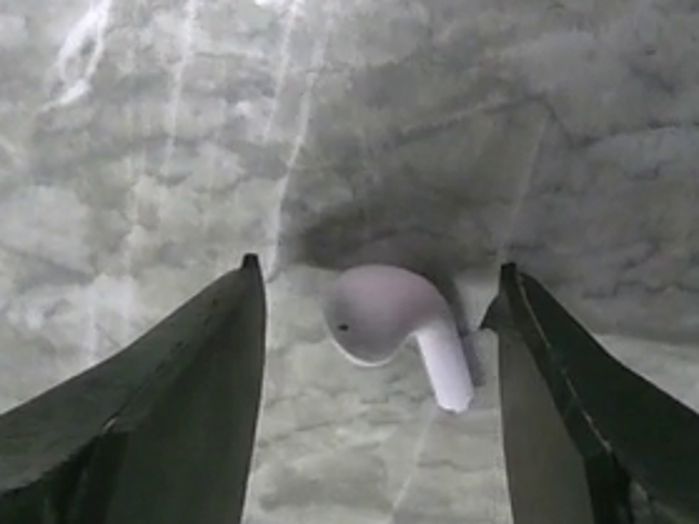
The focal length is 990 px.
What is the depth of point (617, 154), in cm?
13.3
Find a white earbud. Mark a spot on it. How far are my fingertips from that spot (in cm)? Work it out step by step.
Where the fingertips would meet: at (379, 293), depth ≈ 14.9 cm
White earbud: at (382, 307), depth ≈ 14.6 cm
Forward = object depth - fingertip depth = 14.6 - 14.9 = -0.3 cm
Right of the fingertips ≈ 0.1 cm
Down from the fingertips ≈ 0.2 cm
Distance = sqrt(forward^2 + right^2 + down^2) = sqrt((-0.3)^2 + 0.1^2 + 0.2^2) = 0.4 cm
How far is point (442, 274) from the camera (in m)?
0.152
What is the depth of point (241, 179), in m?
0.152
